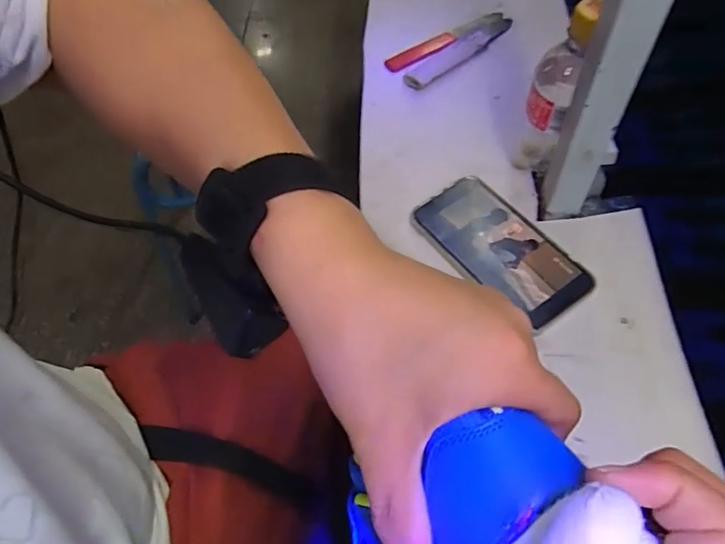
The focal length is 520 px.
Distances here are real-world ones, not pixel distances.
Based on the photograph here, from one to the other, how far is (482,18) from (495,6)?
0.098ft

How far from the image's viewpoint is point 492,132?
0.562 m

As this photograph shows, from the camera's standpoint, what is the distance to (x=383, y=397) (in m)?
0.199

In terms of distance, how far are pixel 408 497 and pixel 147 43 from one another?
22.5cm

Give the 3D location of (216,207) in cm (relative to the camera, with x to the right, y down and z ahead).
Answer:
(-6.8, -3.0, 24.2)

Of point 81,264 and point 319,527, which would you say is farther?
point 81,264

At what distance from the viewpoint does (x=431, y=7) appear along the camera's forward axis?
2.260ft

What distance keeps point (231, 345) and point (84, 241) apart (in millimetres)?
1334

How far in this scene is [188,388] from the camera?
59.4 cm

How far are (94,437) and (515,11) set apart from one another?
2.154ft

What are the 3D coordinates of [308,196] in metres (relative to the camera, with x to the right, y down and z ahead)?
(-0.024, -0.033, 0.229)

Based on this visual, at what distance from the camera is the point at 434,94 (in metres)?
0.603

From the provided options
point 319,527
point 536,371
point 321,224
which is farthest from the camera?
point 319,527

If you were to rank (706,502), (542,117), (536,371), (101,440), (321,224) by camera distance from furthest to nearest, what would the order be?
1. (542,117)
2. (101,440)
3. (321,224)
4. (536,371)
5. (706,502)

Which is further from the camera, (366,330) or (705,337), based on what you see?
(705,337)

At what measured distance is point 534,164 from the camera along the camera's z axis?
0.518 m

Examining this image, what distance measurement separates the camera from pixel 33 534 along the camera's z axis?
0.885ft

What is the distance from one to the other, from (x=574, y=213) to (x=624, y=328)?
0.114 meters

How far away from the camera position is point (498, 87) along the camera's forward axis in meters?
0.590

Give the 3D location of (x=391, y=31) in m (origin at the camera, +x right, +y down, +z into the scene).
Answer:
(0.036, -0.298, 0.664)

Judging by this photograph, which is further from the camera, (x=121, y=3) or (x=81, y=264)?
(x=81, y=264)

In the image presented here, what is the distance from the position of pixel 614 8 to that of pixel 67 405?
17.13 inches

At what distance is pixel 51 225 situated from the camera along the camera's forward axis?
4.531ft
